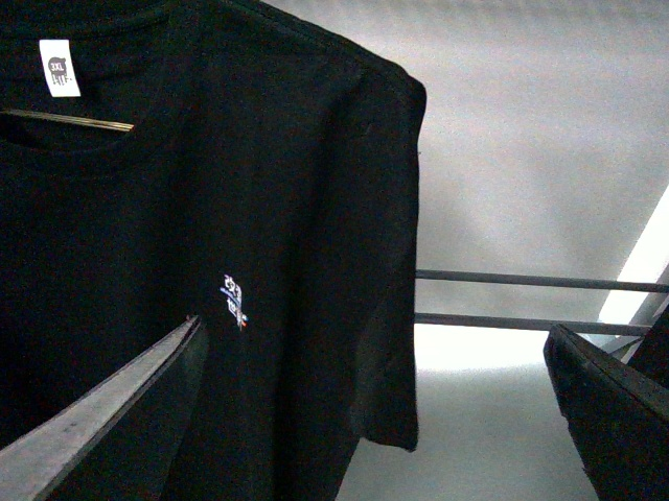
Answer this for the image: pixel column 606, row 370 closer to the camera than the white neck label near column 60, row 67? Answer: Yep
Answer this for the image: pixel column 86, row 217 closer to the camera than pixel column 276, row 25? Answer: Nope
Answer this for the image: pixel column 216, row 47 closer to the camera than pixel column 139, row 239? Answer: Yep
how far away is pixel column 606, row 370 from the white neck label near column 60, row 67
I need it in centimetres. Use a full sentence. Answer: As the crow flies, the white neck label near column 60, row 67 to pixel column 606, row 370 is 27.1 centimetres.
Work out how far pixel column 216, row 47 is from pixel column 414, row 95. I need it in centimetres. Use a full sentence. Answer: Pixel column 216, row 47 and pixel column 414, row 95 sit about 10.6 centimetres from each other.
